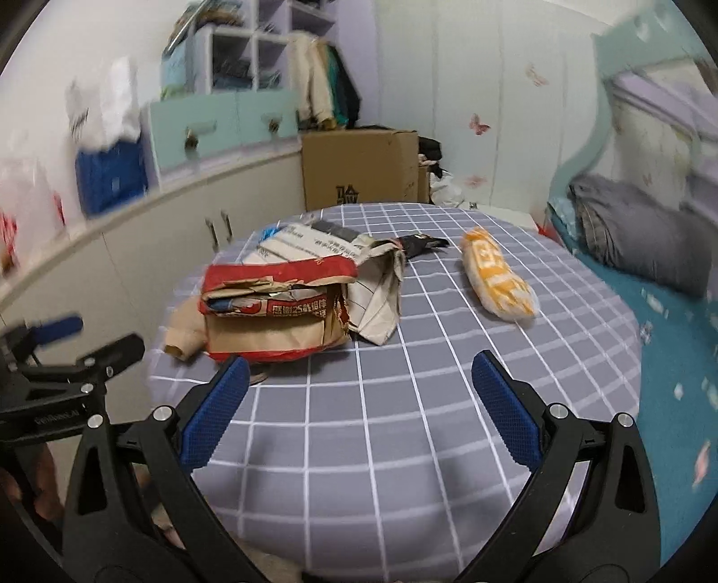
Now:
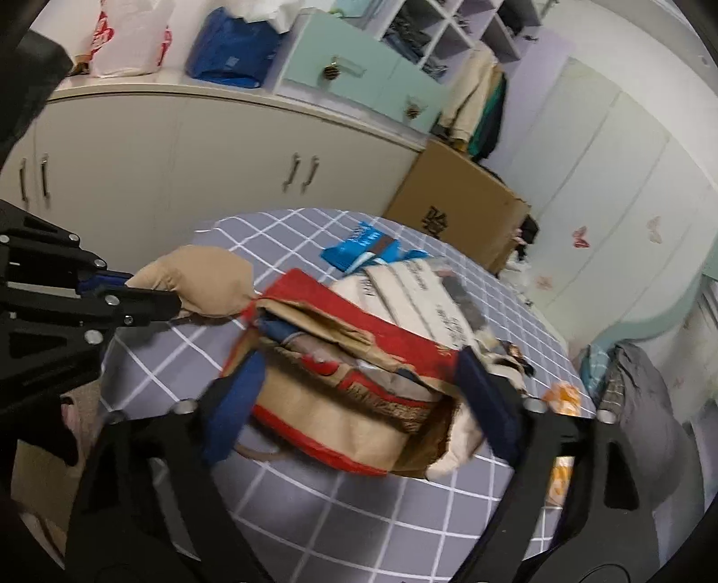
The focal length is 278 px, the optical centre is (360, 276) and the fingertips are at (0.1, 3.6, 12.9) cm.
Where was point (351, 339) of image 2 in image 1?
[259, 285]
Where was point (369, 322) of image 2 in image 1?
[268, 270]
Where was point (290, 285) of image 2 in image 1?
[213, 278]
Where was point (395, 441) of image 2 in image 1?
[319, 327]
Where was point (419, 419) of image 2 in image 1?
[322, 307]
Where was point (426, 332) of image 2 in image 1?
[313, 256]
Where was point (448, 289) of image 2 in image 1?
[317, 228]
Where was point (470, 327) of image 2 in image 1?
[344, 240]
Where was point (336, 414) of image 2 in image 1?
[278, 330]
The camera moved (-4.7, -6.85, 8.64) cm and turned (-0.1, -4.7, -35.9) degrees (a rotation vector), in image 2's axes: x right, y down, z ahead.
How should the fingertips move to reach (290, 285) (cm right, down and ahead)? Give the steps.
Same point in image 1: (213, 278)
Lens distortion: too large to triangulate
Estimated depth ≈ 11.8 cm
Right of the camera = (x - centre x) * depth / focal length = (290 - 360) * 11.8 / 278 = -3.0 cm
Down from the camera = (y - centre y) * depth / focal length = (285 - 276) * 11.8 / 278 = 0.4 cm
From the fingertips = (right, down, depth) - fingertips = (-3.0, 0.4, 11.8) - (0.1, 3.6, 12.9) = (-3.1, -3.2, -1.1) cm
Between the fingers? no
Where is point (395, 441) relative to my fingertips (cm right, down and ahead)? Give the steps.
Same point in image 1: (319, 327)
Lens distortion: too large to triangulate
Estimated depth ≈ 11.1 cm
Right of the camera ≈ 1.6 cm
Down from the camera ≈ 7.6 cm
From the fingertips = (right, down, depth) - fingertips = (1.6, 7.6, 11.1) - (0.1, 3.6, 12.9) = (1.5, 4.0, -1.8) cm
Between the fingers? no
